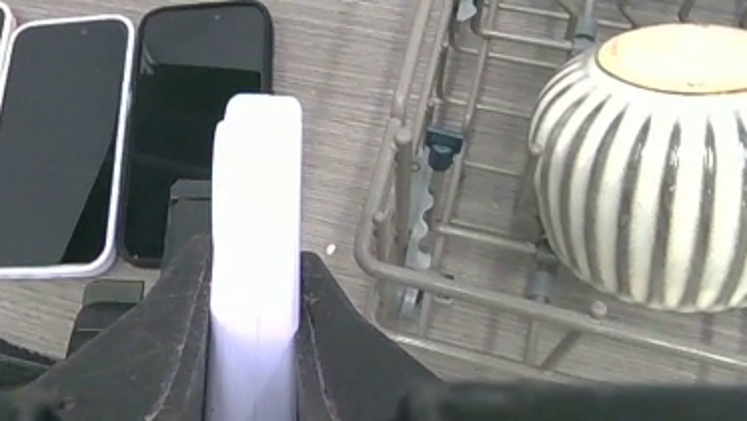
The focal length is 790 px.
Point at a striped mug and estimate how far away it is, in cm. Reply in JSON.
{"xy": [687, 169], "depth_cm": 23.0}
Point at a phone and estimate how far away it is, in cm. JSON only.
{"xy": [263, 169], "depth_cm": 11.4}
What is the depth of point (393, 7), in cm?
42.8
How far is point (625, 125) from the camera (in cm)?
24.2
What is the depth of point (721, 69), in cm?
24.4
